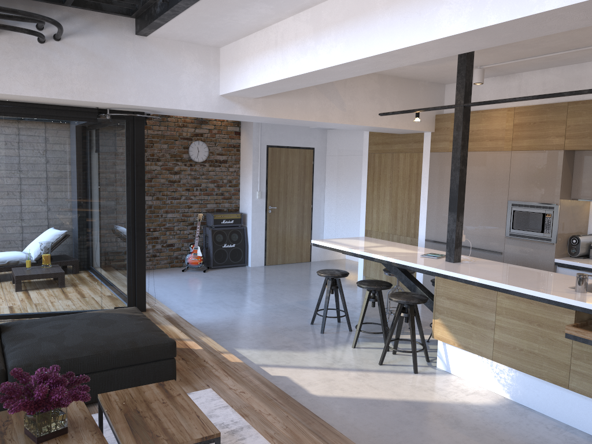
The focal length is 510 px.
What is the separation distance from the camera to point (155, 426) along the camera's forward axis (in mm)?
2304

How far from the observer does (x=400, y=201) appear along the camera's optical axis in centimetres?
722

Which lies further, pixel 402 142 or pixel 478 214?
pixel 402 142

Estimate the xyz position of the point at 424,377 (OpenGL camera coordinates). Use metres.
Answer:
(1.08, -1.25, -4.34)

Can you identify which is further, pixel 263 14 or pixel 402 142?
pixel 402 142

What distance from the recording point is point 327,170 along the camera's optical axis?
31.4ft

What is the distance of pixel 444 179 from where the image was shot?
6549 mm

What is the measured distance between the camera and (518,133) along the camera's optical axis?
18.5 feet

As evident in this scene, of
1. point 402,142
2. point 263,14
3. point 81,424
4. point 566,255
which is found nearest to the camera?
point 81,424

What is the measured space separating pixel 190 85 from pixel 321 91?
1.51 metres

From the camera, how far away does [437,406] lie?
381 cm

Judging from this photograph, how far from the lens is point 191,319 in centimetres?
580

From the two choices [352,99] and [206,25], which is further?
[352,99]

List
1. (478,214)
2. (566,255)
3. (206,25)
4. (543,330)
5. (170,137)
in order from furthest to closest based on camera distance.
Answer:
(170,137)
(478,214)
(566,255)
(206,25)
(543,330)

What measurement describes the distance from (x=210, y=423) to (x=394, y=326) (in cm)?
256

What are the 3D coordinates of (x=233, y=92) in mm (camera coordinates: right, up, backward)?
(-590, 1289, -4819)

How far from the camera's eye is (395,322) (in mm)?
4565

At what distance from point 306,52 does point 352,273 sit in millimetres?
5404

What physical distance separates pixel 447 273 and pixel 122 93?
321cm

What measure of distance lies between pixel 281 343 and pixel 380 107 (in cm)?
301

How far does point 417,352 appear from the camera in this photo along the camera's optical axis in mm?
4933

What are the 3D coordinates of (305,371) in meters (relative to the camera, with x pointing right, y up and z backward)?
(0.08, -1.22, -4.40)

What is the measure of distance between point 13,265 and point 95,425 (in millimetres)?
3317
